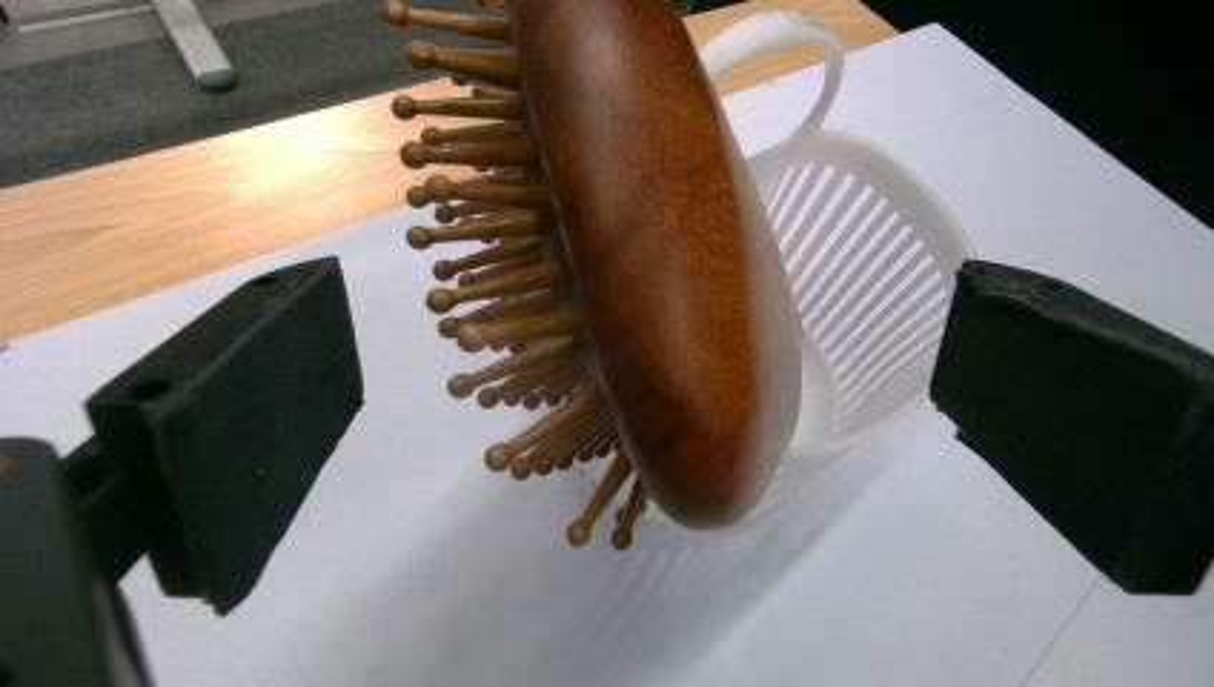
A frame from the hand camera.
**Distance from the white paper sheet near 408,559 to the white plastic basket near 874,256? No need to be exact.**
approx. 8 inches

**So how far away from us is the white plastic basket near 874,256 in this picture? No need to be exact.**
approx. 9 inches

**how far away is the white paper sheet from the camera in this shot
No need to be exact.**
approx. 8 inches

